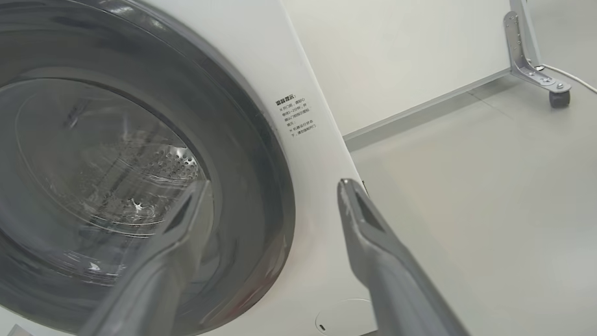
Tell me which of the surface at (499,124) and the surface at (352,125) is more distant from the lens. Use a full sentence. Of the pair the surface at (499,124) and the surface at (352,125), the one farther out is the surface at (352,125).
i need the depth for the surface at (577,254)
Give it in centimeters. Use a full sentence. Looking through the camera, the surface at (577,254) is about 49.8 cm away.
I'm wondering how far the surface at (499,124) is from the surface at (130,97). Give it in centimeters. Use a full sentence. The direct distance between the surface at (130,97) and the surface at (499,124) works out to 84.1 cm.
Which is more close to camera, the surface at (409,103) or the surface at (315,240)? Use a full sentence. Of the surface at (409,103) and the surface at (315,240), the lower depth value goes to the surface at (315,240).
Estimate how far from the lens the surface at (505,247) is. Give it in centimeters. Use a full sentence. The surface at (505,247) has a depth from the camera of 56.3 cm.
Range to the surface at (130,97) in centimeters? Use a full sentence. From the lens, the surface at (130,97) is about 30.2 cm away.
